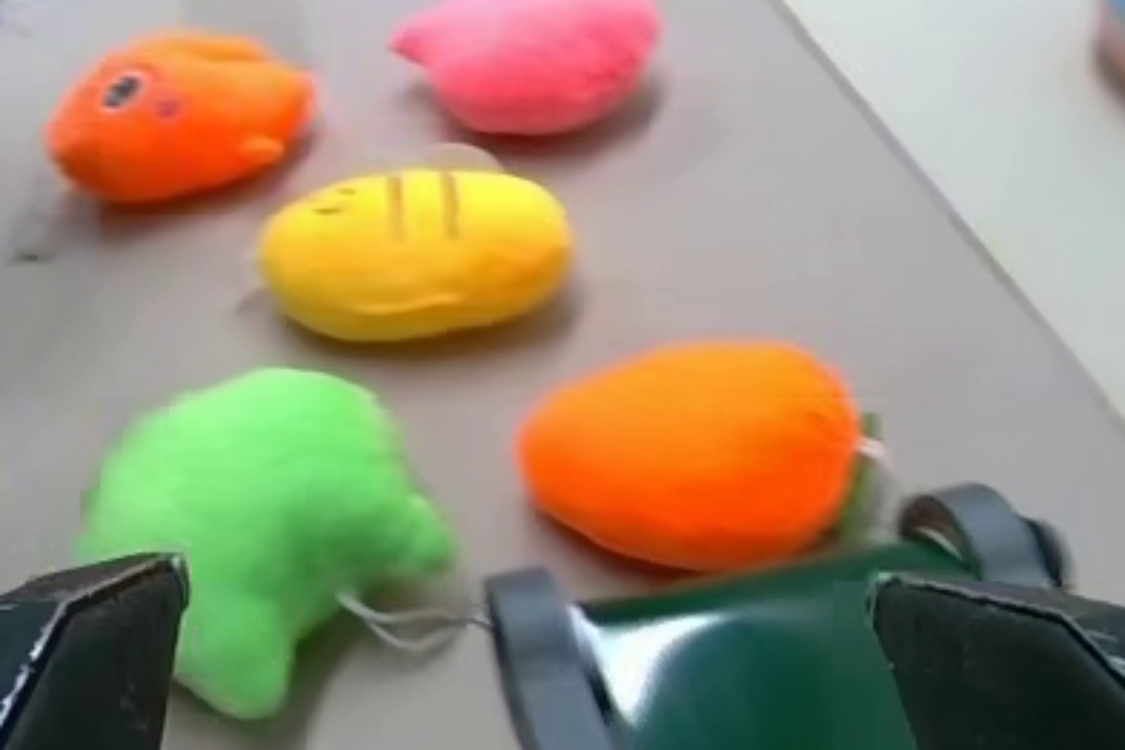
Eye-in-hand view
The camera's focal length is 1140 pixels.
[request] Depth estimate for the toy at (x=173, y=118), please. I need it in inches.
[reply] 16.8 inches.
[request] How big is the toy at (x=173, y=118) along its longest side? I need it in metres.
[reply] 0.107 metres.
